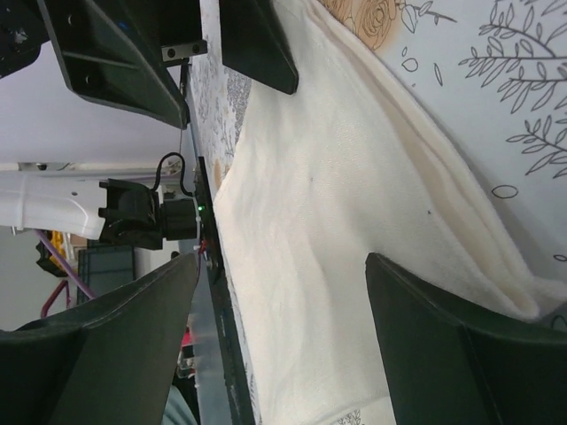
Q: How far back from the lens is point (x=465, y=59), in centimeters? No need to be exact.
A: about 11 cm
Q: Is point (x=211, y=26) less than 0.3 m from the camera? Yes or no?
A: no
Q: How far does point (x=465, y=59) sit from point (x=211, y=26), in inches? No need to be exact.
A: about 16 in
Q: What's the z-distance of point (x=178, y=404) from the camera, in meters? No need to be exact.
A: about 1.03 m
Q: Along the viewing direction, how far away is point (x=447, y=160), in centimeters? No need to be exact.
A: about 12 cm
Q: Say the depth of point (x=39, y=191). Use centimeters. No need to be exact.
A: about 41 cm
